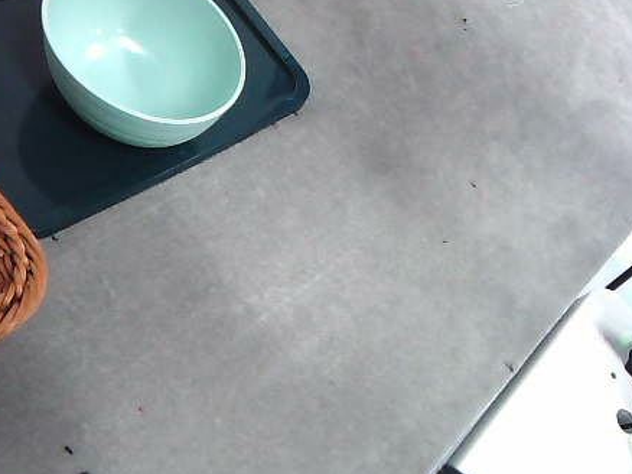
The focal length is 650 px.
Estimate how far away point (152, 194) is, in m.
0.42
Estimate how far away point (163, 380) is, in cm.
37.1
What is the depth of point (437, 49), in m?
0.60
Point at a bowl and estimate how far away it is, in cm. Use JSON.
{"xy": [145, 55], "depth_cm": 44.1}
